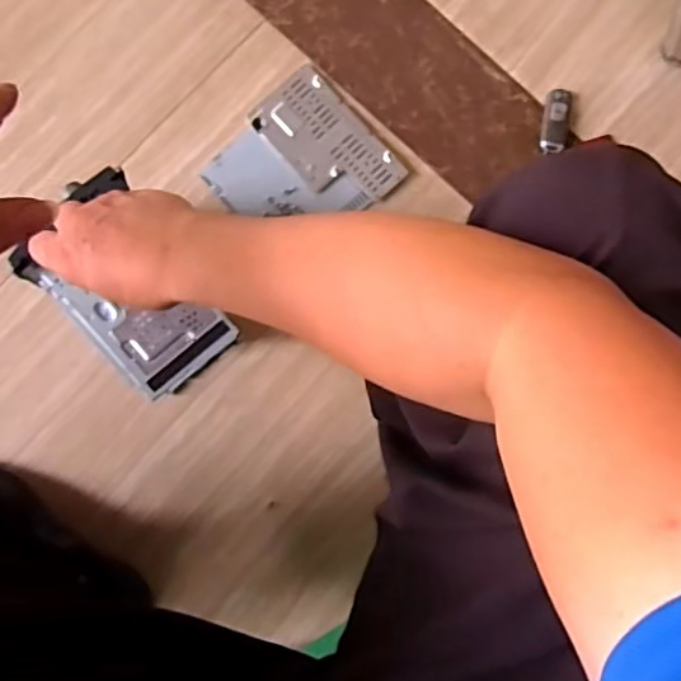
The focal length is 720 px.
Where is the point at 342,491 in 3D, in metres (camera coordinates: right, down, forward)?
(0.002, 0.171, 0.816)

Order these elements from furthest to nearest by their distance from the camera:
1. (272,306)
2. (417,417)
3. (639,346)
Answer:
(417,417) → (272,306) → (639,346)

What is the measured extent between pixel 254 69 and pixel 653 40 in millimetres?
489

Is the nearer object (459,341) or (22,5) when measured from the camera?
(459,341)

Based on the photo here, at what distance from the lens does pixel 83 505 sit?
77.3 cm

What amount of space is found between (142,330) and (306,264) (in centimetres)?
28.5

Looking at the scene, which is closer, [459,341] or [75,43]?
[459,341]

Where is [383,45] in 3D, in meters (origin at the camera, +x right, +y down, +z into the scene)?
(0.051, -0.353, 0.858)

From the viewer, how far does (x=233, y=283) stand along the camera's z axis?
412 mm

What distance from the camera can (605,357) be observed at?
26.7 cm

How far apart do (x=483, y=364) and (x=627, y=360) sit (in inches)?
2.47

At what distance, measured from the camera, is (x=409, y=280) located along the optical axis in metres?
0.33

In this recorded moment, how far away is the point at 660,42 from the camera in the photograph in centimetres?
87.9

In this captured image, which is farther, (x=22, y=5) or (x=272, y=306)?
(x=22, y=5)

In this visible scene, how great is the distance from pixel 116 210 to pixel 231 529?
420mm

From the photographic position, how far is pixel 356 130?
2.723 feet

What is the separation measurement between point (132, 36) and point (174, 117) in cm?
11.2

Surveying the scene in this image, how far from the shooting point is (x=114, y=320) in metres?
0.61

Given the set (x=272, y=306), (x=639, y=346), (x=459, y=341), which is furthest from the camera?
(x=272, y=306)

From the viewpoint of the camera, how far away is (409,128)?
0.84 m

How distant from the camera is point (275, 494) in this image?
79.0cm

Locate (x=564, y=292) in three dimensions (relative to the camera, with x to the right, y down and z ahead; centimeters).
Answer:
(9.3, -2.0, 29.7)

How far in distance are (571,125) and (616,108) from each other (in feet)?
0.20
